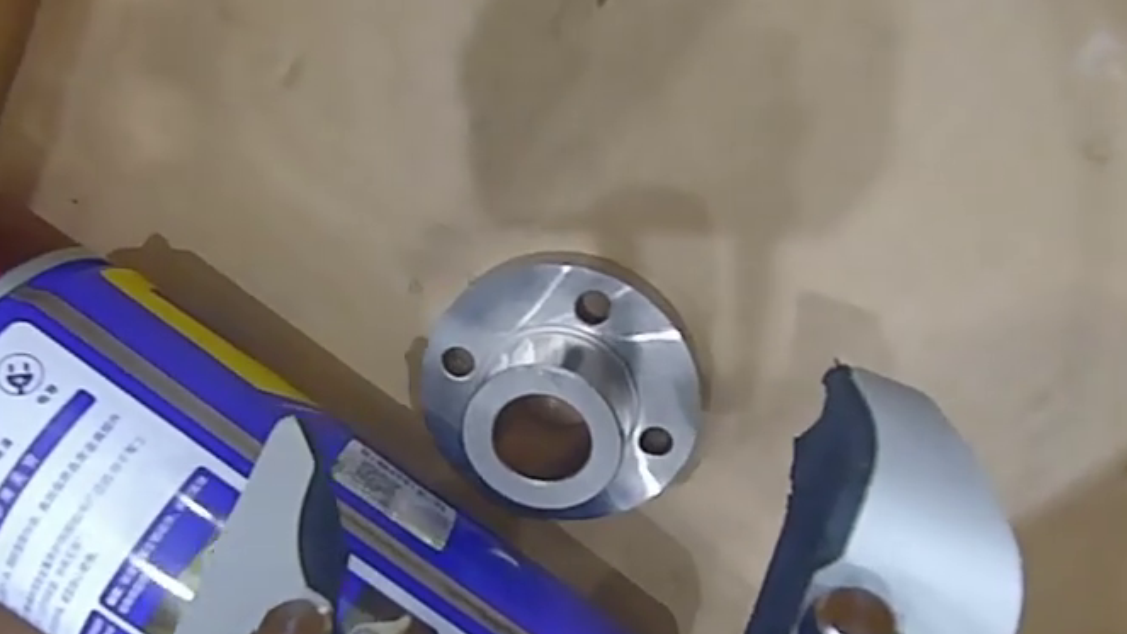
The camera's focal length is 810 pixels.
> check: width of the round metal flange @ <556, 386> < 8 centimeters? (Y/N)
Y
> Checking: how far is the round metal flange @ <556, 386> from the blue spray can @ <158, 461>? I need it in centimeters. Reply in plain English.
It comes to 6.8 centimeters.
